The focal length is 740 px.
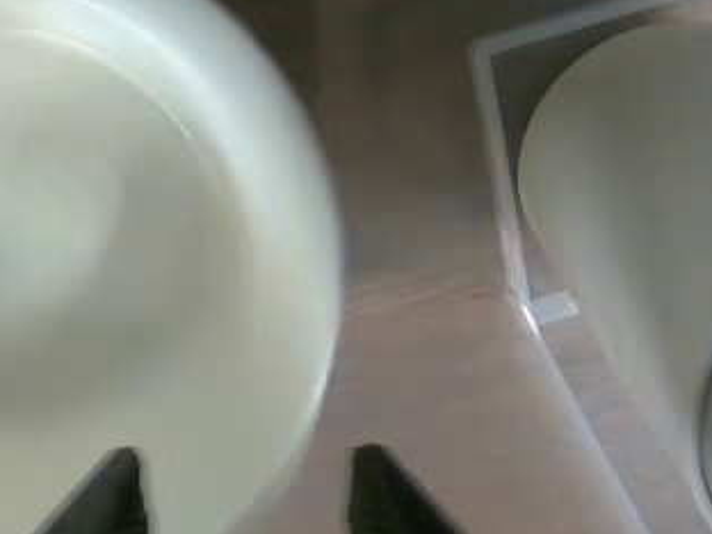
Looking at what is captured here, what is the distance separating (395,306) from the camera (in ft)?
0.645

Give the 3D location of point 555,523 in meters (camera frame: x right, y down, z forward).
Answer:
(0.060, 0.079, 0.243)

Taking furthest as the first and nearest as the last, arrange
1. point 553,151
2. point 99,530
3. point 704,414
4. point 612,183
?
1. point 553,151
2. point 612,183
3. point 704,414
4. point 99,530

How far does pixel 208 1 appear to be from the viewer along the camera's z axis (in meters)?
0.152

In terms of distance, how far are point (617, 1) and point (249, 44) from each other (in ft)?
0.270

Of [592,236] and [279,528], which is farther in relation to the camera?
[279,528]

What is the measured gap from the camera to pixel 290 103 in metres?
0.166

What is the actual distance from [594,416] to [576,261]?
0.094 m

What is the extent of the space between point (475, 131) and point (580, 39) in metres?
0.030

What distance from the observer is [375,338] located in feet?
0.656

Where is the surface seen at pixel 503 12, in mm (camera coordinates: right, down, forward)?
(32, -56, 166)

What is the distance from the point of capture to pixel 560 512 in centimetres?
24.1

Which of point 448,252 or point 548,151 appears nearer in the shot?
point 548,151

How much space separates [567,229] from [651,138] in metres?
0.032

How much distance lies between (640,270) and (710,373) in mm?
23

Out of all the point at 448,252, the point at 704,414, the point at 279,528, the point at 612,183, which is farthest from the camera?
the point at 279,528

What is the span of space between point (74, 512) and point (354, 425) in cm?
14.3

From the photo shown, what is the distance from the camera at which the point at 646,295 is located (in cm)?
11.3

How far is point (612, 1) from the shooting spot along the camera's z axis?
6.67 inches

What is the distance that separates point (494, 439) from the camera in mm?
223

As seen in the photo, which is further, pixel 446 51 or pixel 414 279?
pixel 414 279

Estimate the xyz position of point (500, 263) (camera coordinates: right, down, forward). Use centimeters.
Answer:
(3.6, -0.1, 19.6)

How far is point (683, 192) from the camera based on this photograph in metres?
0.108
